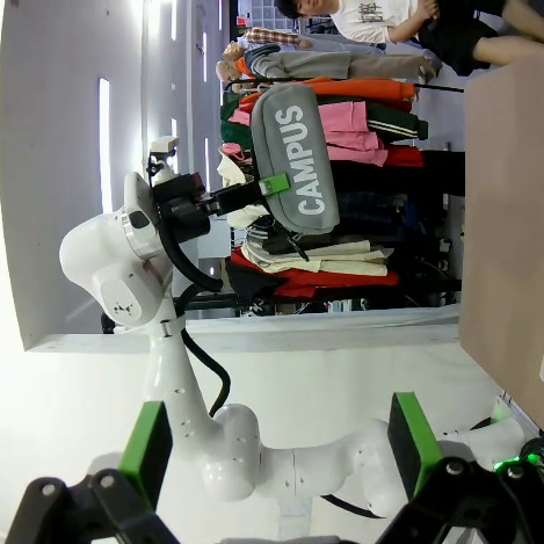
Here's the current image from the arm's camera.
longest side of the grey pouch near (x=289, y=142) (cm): 20.7
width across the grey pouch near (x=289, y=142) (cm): 9.4
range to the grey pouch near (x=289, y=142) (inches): 21.0
